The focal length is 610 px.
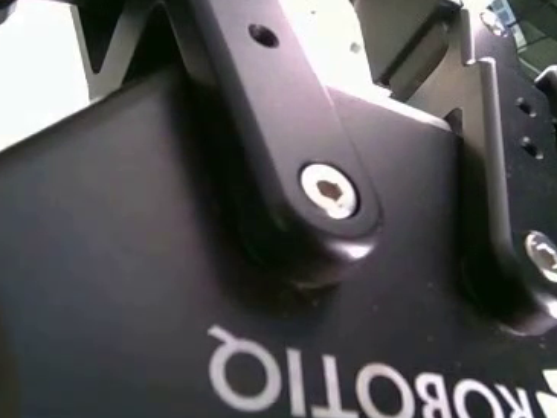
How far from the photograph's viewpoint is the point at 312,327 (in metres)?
0.07

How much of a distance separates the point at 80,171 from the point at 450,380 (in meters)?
0.05

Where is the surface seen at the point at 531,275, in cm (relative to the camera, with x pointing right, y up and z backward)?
(3.6, -0.9, -8.4)

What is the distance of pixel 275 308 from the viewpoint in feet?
0.23

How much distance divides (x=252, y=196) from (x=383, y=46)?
9.8 cm

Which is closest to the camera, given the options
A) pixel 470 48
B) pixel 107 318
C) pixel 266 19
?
pixel 107 318

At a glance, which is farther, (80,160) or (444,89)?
(444,89)

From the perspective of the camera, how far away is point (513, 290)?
0.08m

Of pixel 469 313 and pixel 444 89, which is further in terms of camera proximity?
pixel 444 89

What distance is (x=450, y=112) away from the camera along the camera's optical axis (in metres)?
0.12

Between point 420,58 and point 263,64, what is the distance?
0.07 metres

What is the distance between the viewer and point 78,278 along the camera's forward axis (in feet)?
0.21

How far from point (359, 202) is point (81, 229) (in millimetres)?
33

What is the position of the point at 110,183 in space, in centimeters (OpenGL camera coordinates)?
(-2.0, 0.3, -7.1)

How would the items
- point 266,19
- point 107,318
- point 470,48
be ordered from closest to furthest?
point 107,318, point 266,19, point 470,48

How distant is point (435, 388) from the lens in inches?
2.91

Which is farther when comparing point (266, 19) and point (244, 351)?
point (266, 19)

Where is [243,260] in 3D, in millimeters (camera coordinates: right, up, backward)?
(-4, -6, -73)

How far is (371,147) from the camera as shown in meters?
0.10

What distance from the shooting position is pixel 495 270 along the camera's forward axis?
0.09 meters

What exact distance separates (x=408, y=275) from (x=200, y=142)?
33 millimetres

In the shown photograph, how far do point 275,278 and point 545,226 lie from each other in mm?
46

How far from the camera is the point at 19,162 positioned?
6.9 centimetres
